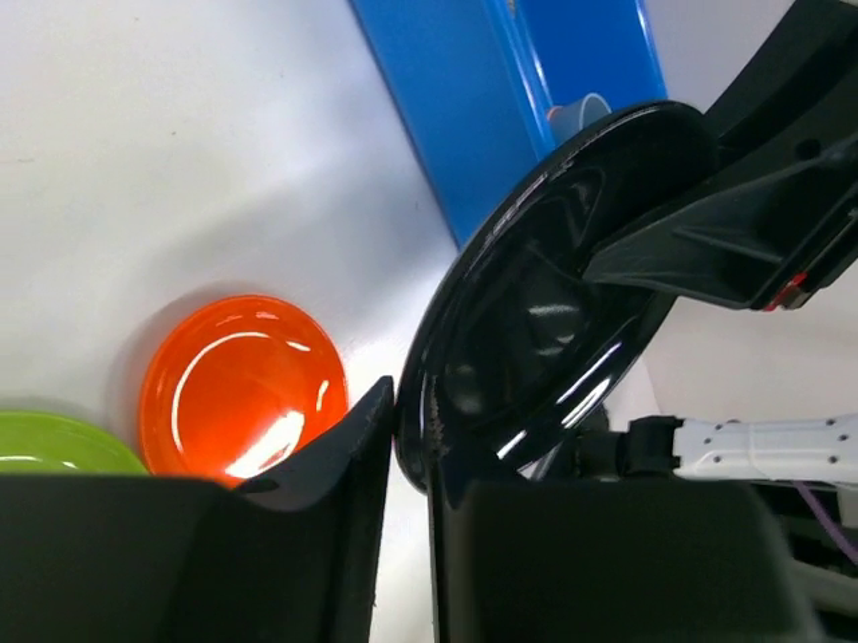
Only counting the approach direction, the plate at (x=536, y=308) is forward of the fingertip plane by 51 mm.
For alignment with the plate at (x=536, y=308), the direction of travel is right.
